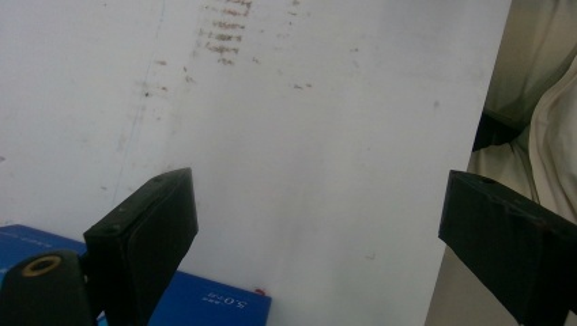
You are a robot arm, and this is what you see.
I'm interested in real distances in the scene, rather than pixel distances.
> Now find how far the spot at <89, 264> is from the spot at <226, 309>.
191 millimeters
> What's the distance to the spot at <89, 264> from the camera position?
61 millimeters
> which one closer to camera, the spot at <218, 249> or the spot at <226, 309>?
The spot at <226, 309>
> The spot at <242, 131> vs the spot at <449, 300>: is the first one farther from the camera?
No
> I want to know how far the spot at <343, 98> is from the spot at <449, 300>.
271 millimeters
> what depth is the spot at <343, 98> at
263 millimeters
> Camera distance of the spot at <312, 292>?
262 millimeters
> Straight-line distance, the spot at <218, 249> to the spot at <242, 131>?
109 millimeters
